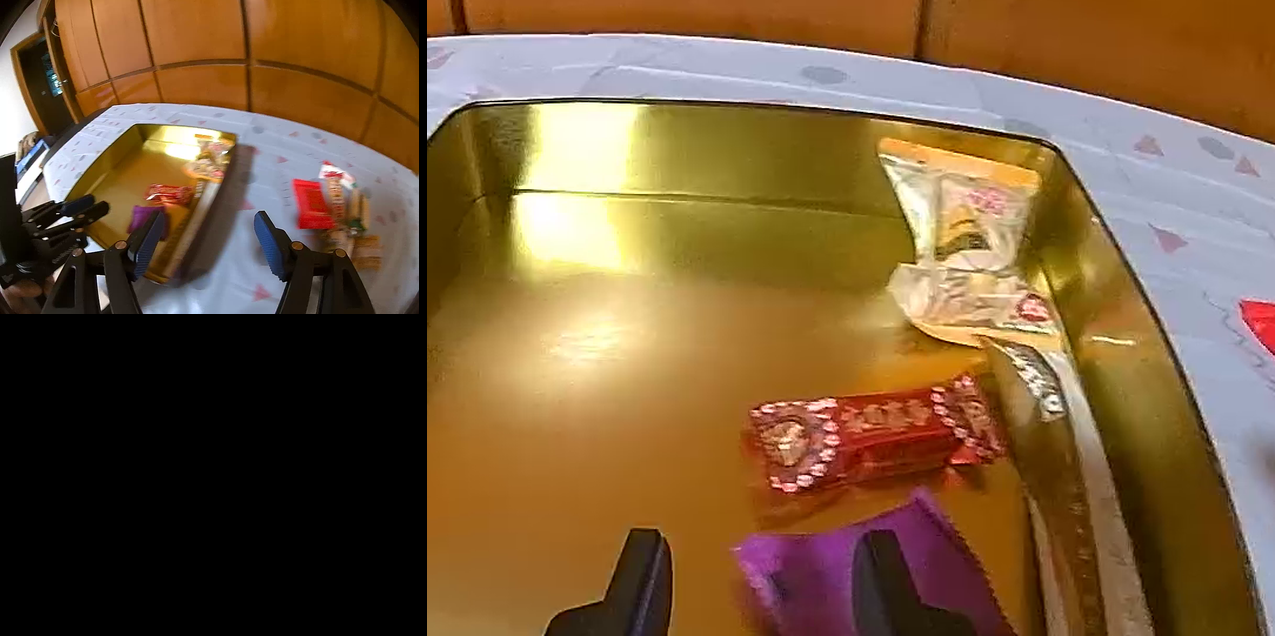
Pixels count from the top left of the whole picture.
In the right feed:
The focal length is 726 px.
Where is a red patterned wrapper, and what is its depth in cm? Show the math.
Position in the image: (877, 434)
Opposite edges: (868, 395), (881, 486)
Size in pixels = sqrt((881 - 868)^2 + (486 - 395)^2) = 92 px
True size ≈ 2.9 cm
Distance = focal length * true size / size in pixels = 726 * 2.9 / 92 = 22.9 cm
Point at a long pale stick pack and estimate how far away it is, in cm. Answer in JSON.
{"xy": [1083, 535], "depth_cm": 19.7}
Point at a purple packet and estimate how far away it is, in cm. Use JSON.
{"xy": [812, 582], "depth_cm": 18.3}
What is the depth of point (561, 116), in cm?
30.1
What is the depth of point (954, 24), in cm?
47.7
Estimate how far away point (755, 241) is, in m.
0.314
